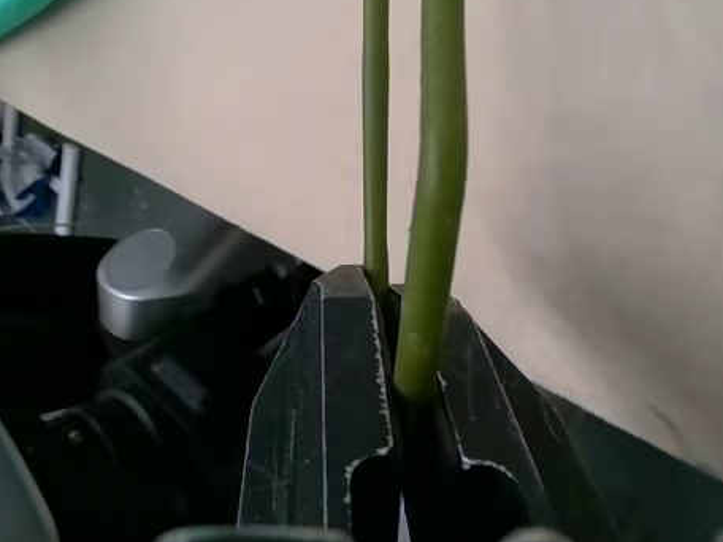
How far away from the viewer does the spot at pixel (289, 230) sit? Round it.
16 cm
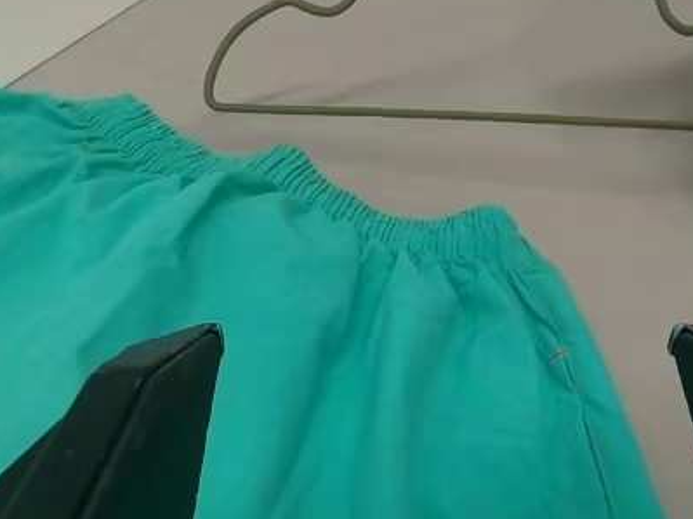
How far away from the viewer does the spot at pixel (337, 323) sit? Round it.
23 cm
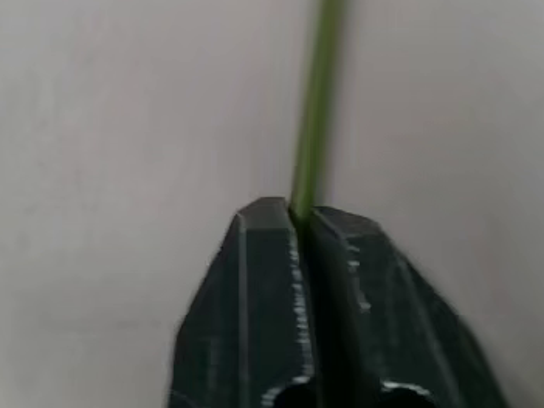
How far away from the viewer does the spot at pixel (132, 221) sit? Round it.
11 cm
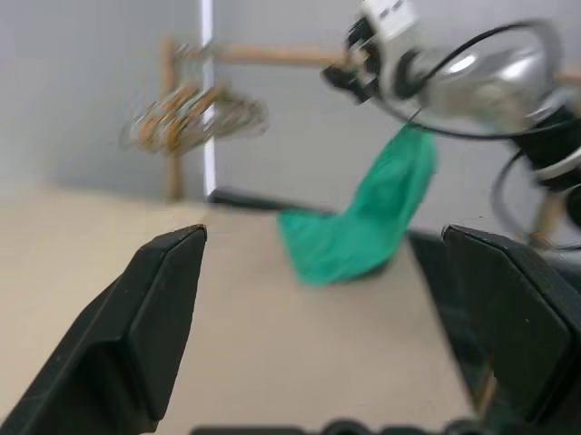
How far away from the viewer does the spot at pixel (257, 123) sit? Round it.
81 cm
